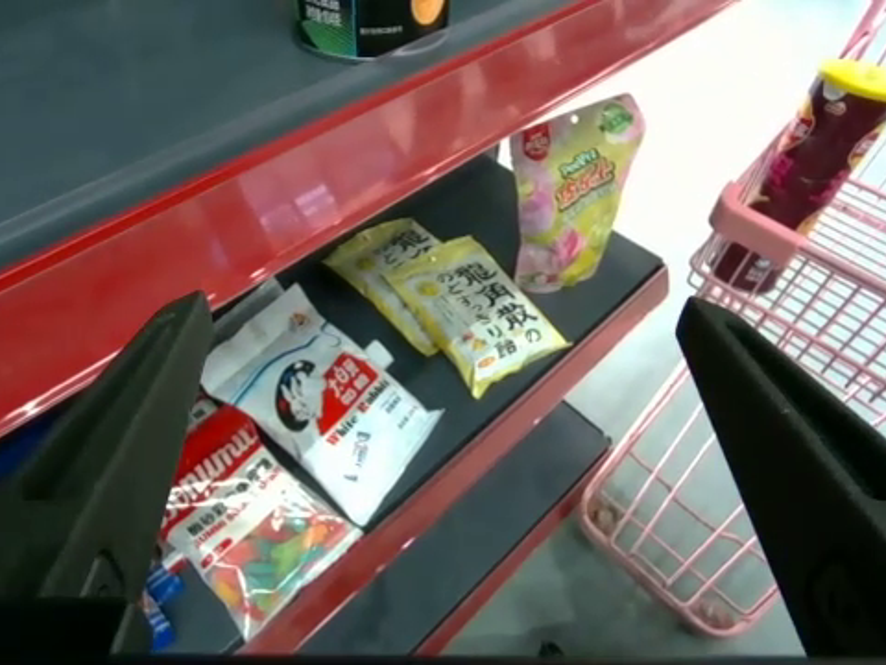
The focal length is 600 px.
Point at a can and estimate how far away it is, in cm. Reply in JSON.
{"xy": [349, 28], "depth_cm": 22.5}
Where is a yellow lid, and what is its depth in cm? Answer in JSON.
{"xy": [874, 82], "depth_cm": 46.6}
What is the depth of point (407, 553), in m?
0.908
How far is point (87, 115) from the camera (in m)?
0.213
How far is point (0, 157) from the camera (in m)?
0.198
